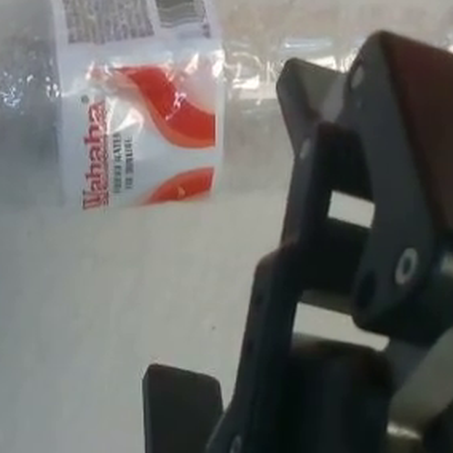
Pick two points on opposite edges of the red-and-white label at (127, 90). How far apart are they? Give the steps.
Real size ≈ 4.6 cm
Edges: (61, 95), (222, 84)
Apparent size = √((222 − 61)² + (95 − 84)²) = 161 px
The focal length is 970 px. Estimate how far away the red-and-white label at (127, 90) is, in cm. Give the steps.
Distance = focal length × real size ÷ apparent size = 970 × 4.6 ÷ 161 = 27.7 cm
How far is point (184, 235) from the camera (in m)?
0.385
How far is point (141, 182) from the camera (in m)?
0.296
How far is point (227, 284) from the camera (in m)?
0.405
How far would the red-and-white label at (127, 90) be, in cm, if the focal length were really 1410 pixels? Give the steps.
Distance = focal length × real size ÷ apparent size = 1410 × 4.6 ÷ 161 = 40.3 cm
